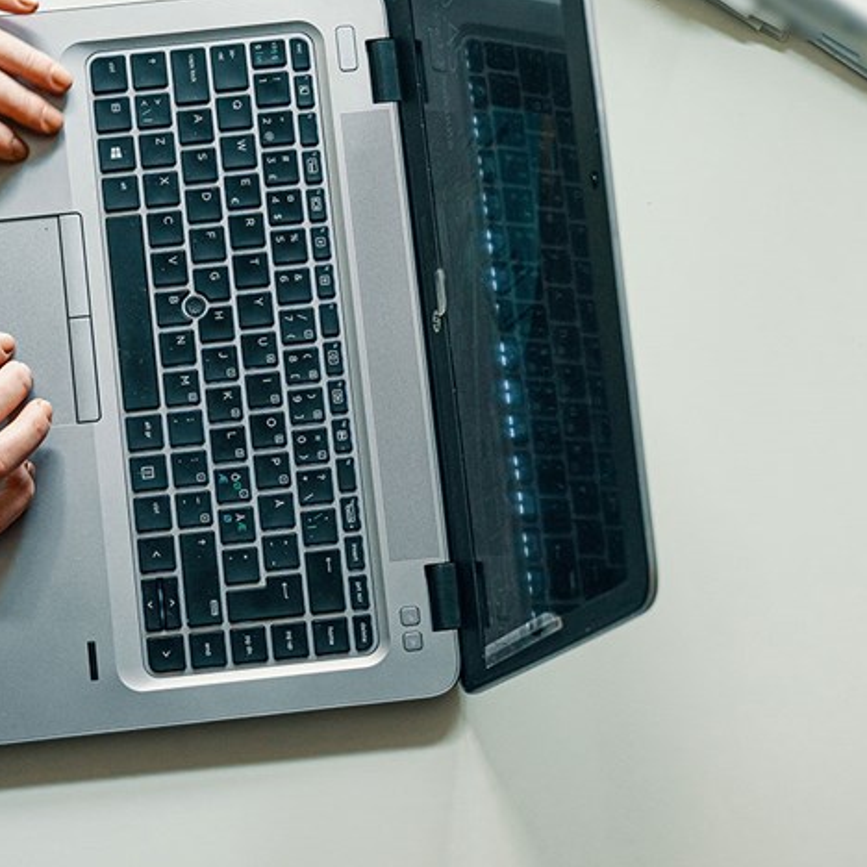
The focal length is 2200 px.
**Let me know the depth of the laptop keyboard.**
39.8in

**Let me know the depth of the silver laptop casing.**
39.2in

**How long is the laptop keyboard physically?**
11.2in

